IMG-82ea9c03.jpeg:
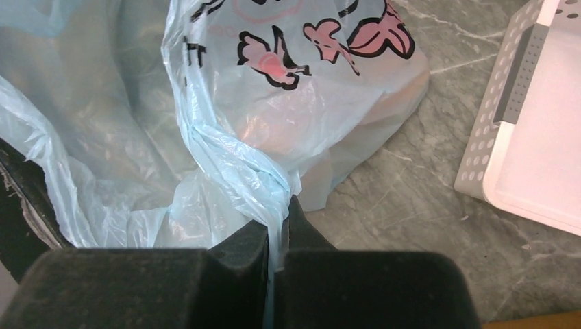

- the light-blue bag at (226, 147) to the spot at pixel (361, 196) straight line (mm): 209
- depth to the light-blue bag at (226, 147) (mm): 122
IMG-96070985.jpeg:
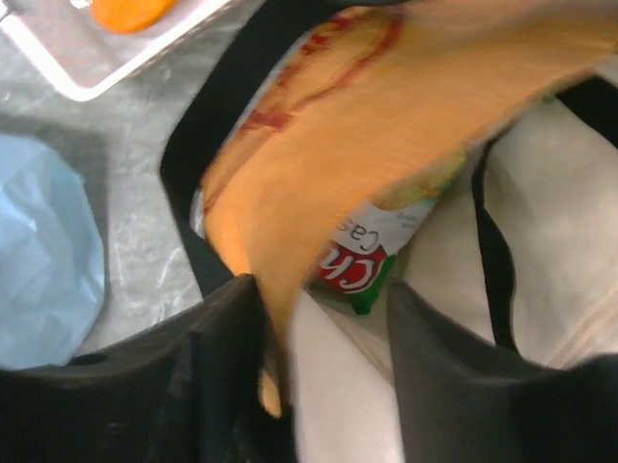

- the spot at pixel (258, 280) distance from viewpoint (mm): 130
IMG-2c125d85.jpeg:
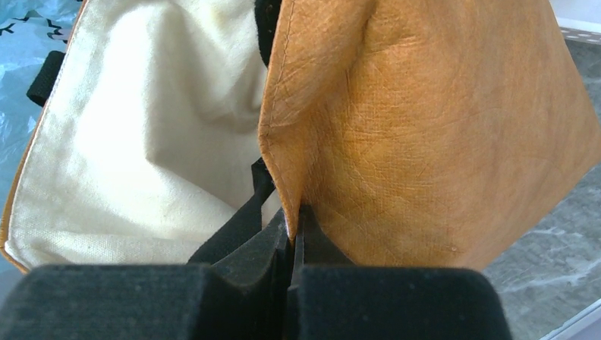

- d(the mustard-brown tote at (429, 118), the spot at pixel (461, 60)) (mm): 26
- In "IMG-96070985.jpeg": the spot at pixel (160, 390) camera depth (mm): 68
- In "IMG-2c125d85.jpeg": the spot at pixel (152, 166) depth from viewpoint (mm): 210
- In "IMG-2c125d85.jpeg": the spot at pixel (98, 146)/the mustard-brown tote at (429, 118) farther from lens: spot at pixel (98, 146)
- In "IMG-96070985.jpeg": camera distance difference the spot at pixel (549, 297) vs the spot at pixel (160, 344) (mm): 192
